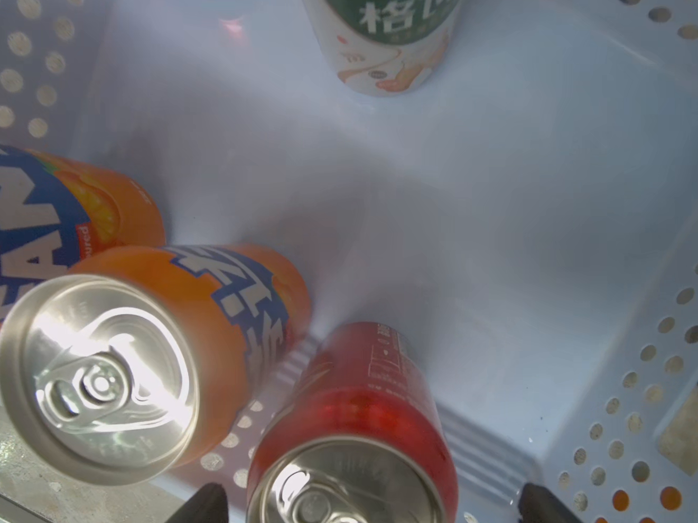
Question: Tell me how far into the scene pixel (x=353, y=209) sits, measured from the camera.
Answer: Around 19.8 centimeters.

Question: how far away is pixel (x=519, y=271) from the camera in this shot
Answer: Around 18.9 centimeters.

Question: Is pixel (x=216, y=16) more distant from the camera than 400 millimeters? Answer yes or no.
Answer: No.

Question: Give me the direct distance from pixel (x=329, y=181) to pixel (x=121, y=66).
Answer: Around 12.2 centimeters.

